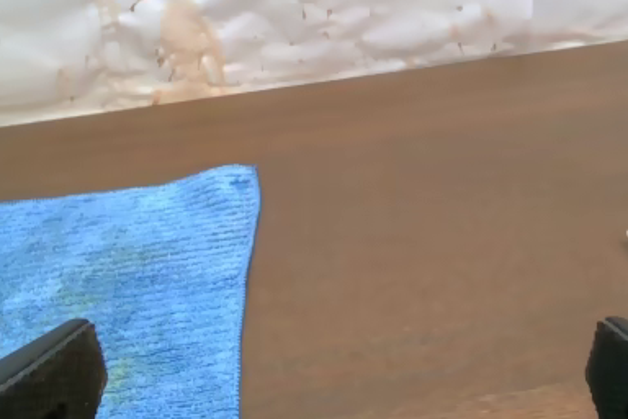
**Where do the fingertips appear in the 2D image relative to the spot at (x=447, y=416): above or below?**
above

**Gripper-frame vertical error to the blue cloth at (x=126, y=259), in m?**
0.165 m down

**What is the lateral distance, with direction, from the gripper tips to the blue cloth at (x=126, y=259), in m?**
0.165 m left

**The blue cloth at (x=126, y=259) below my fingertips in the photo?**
no

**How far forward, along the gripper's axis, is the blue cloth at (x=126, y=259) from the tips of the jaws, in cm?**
22.9 cm

